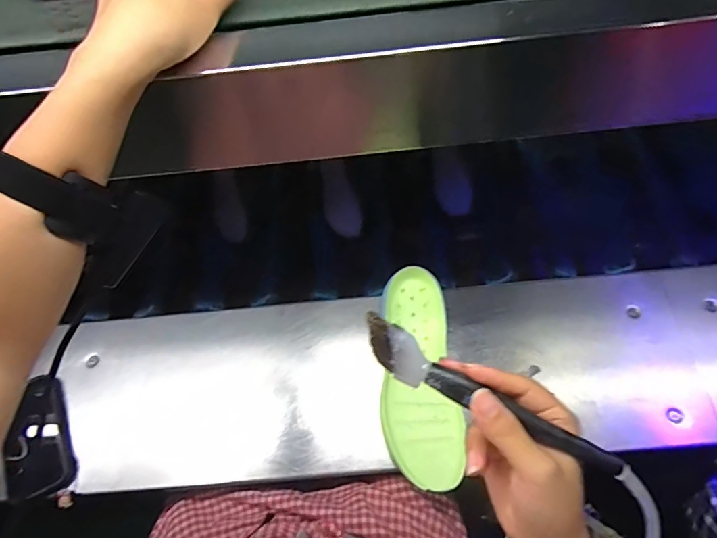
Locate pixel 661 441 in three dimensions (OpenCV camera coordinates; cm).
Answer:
(37.6, 21.4, 57.0)

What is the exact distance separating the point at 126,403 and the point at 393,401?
1.360 ft

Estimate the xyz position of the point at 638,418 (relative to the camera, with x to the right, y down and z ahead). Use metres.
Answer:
(0.358, 0.191, 0.587)

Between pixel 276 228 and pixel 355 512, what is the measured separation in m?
0.451

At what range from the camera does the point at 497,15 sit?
60.1cm

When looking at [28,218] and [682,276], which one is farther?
[682,276]

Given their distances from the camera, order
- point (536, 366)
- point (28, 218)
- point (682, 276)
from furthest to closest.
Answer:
point (682, 276) > point (536, 366) > point (28, 218)

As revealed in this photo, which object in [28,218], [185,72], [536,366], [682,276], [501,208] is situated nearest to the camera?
[28,218]

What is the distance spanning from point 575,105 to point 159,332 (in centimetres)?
77.7

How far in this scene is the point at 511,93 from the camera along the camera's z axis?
742 mm

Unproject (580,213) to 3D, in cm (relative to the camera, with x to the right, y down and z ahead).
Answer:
(41.8, -10.4, 86.4)

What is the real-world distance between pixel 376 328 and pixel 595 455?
5.80 inches

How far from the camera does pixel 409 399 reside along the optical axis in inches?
23.03

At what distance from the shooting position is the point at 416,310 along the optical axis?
0.642 m

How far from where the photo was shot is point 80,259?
0.282 metres

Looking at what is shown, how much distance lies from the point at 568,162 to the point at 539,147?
63mm

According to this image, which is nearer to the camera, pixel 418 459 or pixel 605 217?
pixel 418 459

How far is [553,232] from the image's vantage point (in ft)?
2.860

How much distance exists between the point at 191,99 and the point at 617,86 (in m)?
0.682

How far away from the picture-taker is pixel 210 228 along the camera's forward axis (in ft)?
2.755

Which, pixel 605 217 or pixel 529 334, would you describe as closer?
pixel 529 334

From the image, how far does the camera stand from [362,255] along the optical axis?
0.795 m

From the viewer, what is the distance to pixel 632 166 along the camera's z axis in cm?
84.8
